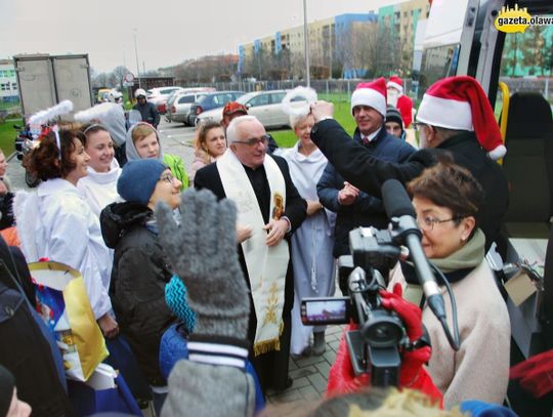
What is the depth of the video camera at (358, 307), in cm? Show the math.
Endpoints: (361, 227), (376, 386)
Actual span ≈ 36.3 cm
Span in pixels = √((376 - 361)² + (386 - 227)²) = 160 px
Focal length ≈ 460 px
Distance = focal length · actual span / span in pixels = 460 · 36.3 / 160 = 104.4 cm
